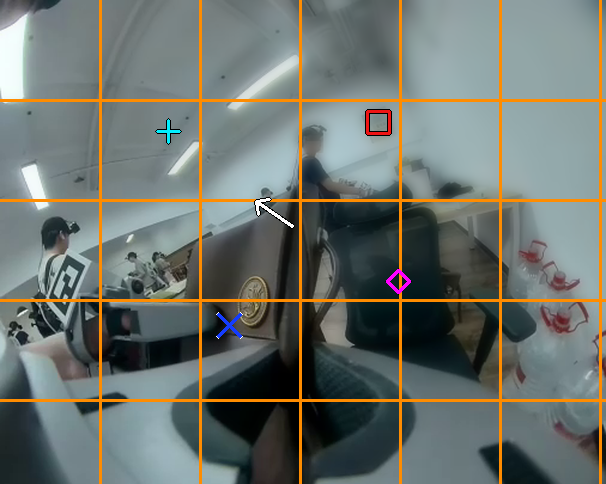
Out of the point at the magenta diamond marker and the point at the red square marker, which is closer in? point at the magenta diamond marker
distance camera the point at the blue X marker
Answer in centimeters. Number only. 12
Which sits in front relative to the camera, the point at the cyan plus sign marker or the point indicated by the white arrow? point at the cyan plus sign marker
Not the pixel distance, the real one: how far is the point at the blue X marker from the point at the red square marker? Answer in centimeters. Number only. 357
